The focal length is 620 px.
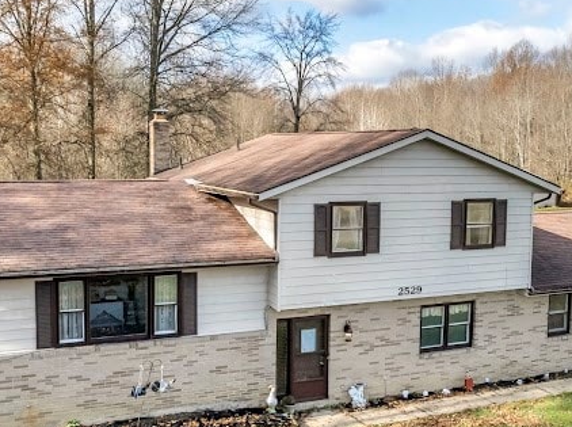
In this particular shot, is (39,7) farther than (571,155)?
No

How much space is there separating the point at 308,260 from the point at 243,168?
3.65m

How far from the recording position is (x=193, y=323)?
11.8m

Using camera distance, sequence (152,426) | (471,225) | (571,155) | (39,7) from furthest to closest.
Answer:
(571,155) > (39,7) > (471,225) > (152,426)

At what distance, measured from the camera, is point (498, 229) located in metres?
13.5

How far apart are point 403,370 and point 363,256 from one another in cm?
292

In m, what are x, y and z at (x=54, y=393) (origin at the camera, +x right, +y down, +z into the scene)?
(-4.06, 3.16, 10.85)

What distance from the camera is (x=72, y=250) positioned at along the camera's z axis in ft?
36.1

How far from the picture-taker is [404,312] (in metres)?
13.3

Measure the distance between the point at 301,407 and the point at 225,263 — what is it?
348 cm

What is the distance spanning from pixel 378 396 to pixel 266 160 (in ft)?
19.2

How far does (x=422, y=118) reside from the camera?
230 feet

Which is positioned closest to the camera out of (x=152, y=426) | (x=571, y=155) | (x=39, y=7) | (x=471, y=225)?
(x=152, y=426)

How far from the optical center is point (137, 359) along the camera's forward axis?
11.4 metres

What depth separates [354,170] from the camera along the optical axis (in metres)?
12.2

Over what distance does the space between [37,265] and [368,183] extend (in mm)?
6296

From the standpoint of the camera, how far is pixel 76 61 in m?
26.0

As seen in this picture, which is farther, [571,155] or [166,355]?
[571,155]

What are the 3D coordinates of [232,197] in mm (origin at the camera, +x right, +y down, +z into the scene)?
(-1206, -366, 13943)

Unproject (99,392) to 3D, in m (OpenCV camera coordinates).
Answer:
(-3.36, 3.22, 11.16)

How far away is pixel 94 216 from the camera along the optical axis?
12.5m

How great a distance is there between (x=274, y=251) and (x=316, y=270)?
0.89m
